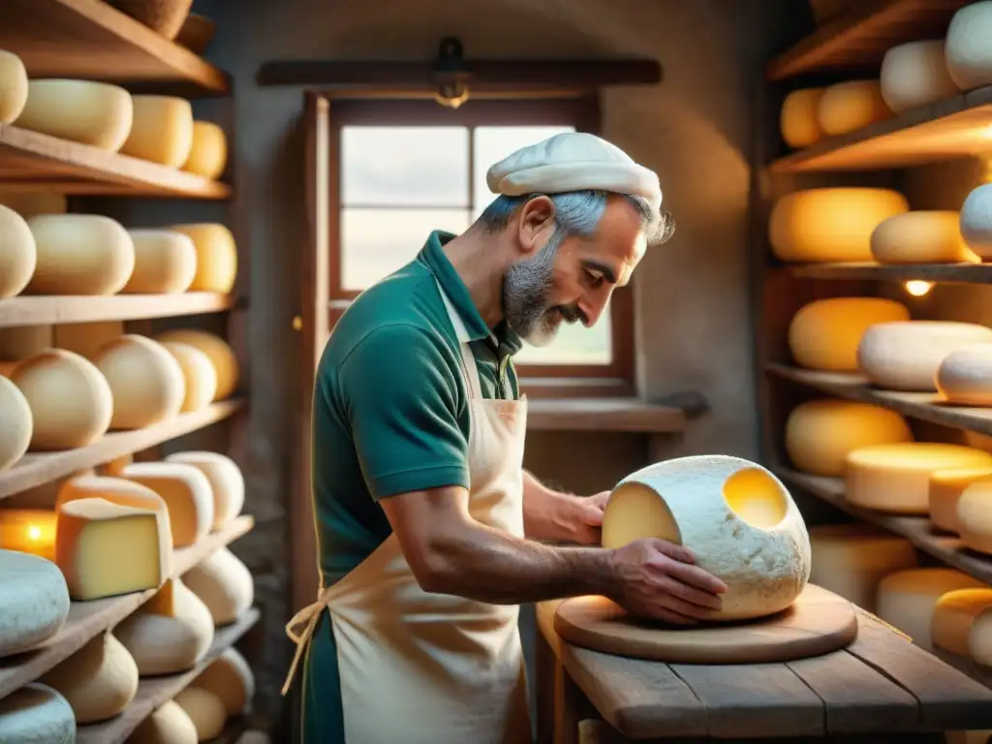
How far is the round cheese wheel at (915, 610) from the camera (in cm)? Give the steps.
Edge pixels: (956, 570), (902, 632)
Actual span ≈ 20.7 cm
Span in pixels = √((956 - 902)² + (632 - 570)²) = 82 px
Focal length ≈ 1240 px
Distance from the camera = focal length · actual span / span in pixels = 1240 · 20.7 / 82 = 313.0 cm
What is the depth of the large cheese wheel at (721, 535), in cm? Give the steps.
Edge pixels: (602, 537), (809, 537)
Actual span ≈ 32.0 cm
Span in pixels = 809 - 602 = 207 px
Distance from the camera = focal length · actual span / span in pixels = 1240 · 32.0 / 207 = 191.7 cm
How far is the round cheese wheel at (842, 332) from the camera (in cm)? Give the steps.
Edge pixels: (791, 319), (909, 319)
Actual span ≈ 34.7 cm
Span in pixels = 909 - 791 = 118 px
Distance from the camera = focal length · actual span / span in pixels = 1240 · 34.7 / 118 = 364.6 cm
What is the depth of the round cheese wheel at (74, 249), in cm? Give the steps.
Edge pixels: (36, 252), (134, 252)
Actual span ≈ 22.5 cm
Span in pixels = 134 - 36 = 98 px
Distance from the camera = focal length · actual span / span in pixels = 1240 · 22.5 / 98 = 284.7 cm
